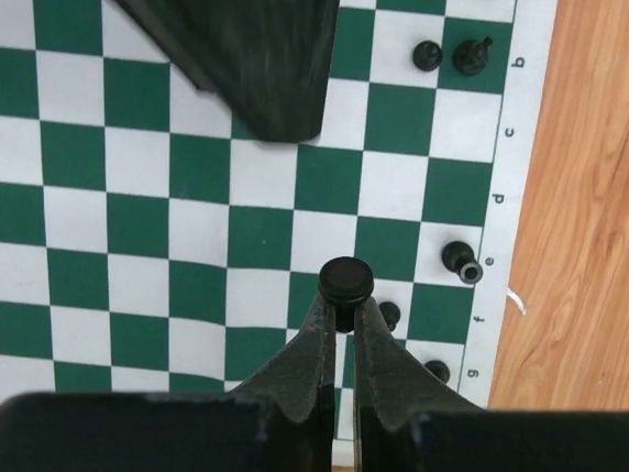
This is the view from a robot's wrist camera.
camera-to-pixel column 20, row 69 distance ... 11 in.
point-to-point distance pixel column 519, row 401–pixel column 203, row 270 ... 8 in.
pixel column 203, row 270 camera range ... 11 in.
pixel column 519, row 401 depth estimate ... 12 in.
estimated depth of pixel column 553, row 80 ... 10 in.
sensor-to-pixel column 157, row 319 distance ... 12 in.
